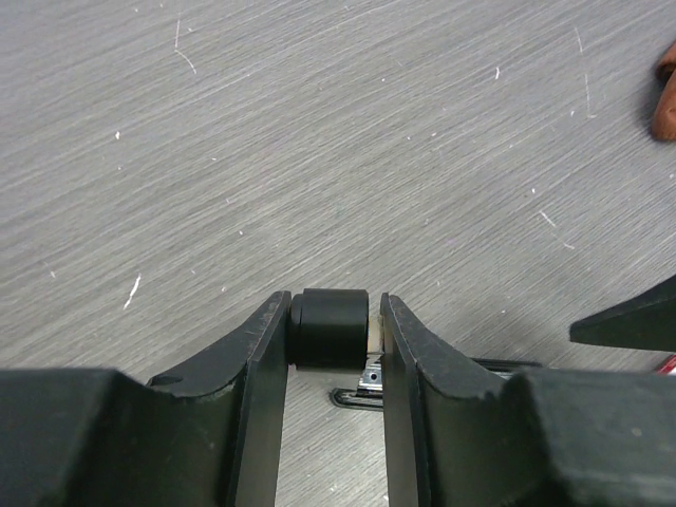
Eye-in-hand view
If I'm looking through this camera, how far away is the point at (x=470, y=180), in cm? 32.7 centimetres
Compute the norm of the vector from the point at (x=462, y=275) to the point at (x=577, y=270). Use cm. 9.1 centimetres
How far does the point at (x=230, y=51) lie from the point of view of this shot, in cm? 34.2 centimetres
